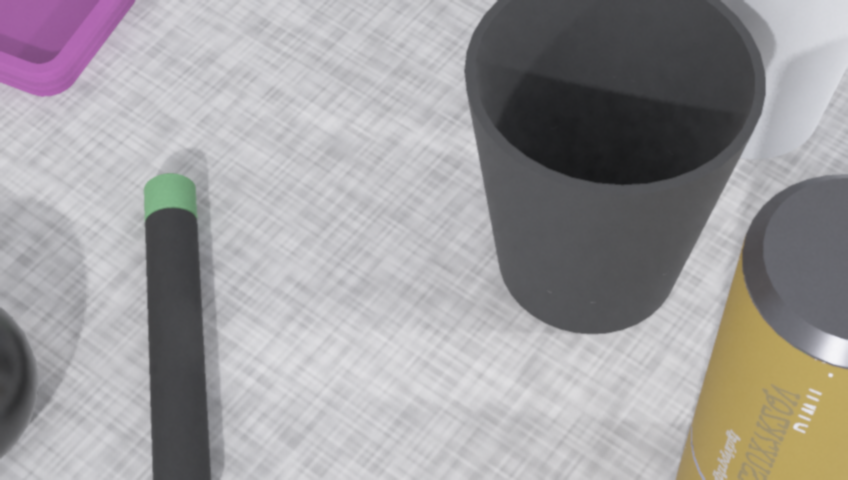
### Estimate the distance from the camera to the surface at (568, 167). In m, please. Round it.
0.52

### For the log: distance between the cup near (606, 127) and the surface at (686, 403), in m? Round it.
0.09

### Next, the distance between the surface at (568, 167) and the surface at (185, 399). In m, please. Round it.
0.15

### Depth to the surface at (548, 13), please. In m, please. Round it.
0.47

### Is it more than 0.9m from the camera to the cup near (606, 127)?
No.

### What's the camera depth reading for the surface at (686, 403), in m? Round it.
0.49

### Distance between the surface at (615, 70) and the surface at (548, 13) please
In m, please. Round it.
0.03

### the depth at the surface at (615, 70), in m? Round it.
0.49

